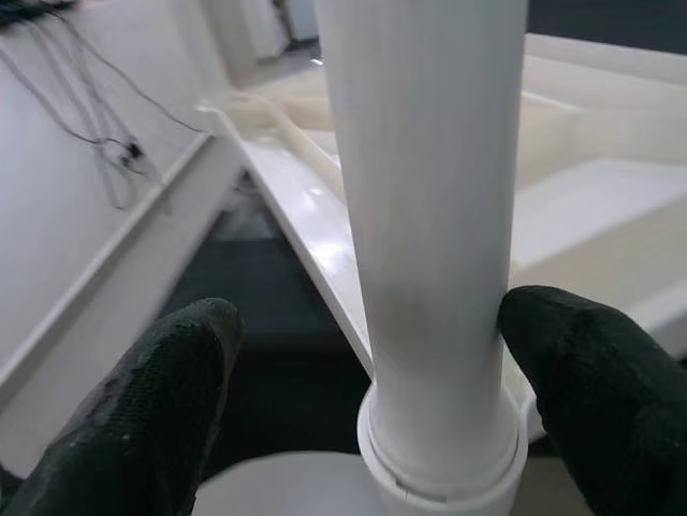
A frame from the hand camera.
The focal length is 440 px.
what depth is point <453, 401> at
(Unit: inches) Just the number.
4.0

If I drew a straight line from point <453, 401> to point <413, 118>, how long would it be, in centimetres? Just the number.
6.3

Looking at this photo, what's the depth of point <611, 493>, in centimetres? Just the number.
6.6

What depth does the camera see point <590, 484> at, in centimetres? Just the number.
7.1

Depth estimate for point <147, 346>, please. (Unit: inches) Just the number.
2.9

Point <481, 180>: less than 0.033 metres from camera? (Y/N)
N

